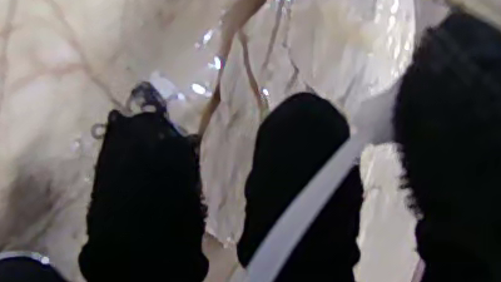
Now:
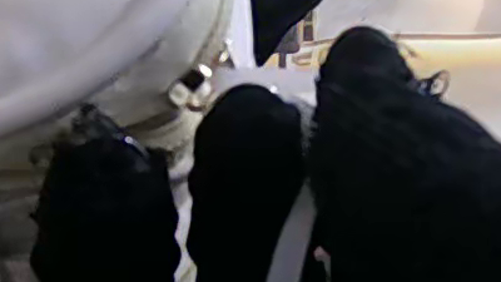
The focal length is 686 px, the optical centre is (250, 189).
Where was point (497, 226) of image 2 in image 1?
on the gripper
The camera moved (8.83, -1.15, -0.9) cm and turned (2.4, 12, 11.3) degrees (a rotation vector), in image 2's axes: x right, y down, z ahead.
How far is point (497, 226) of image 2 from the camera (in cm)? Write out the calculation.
Match in image 1: it moves with the camera, so can't triangulate
Depth by eye ≈ 6.4 cm
